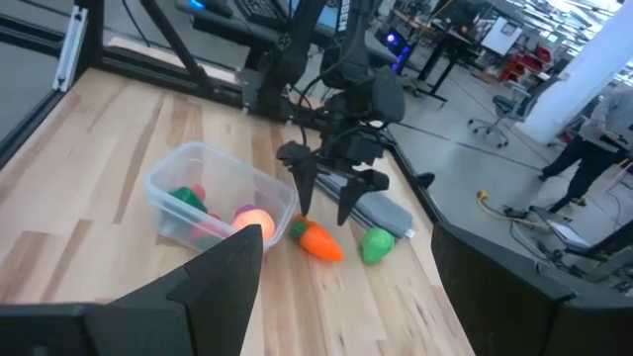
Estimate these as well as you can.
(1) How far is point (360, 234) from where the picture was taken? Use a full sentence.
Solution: The camera is separated from point (360, 234) by 57.8 centimeters.
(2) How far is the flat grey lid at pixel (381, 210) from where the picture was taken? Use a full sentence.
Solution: The camera is separated from the flat grey lid at pixel (381, 210) by 63.5 centimeters.
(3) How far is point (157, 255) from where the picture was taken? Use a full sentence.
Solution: The camera is separated from point (157, 255) by 38.8 centimeters.
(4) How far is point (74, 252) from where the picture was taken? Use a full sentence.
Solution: The camera is separated from point (74, 252) by 35.1 centimeters.
